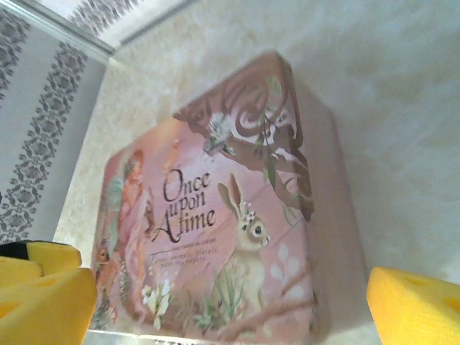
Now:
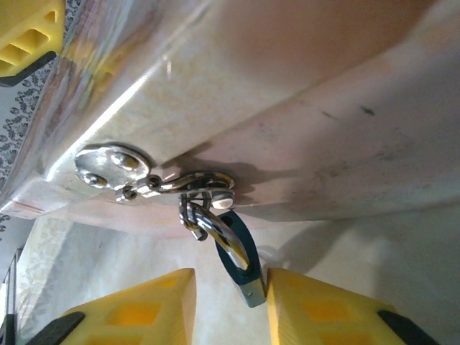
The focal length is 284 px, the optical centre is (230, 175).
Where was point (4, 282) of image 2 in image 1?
out of view
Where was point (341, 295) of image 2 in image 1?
on the gripper
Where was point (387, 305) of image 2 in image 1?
on the gripper
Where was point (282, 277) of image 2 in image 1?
on the gripper
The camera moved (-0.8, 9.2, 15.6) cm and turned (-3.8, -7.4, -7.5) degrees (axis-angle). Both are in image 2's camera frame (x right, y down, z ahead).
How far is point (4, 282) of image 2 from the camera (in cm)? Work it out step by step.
Match in image 1: out of view, so can't triangulate
Depth ≈ 58.1 cm
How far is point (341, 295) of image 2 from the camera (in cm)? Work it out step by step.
Match in image 1: it moves with the camera, so can't triangulate
Depth ≈ 7.2 cm
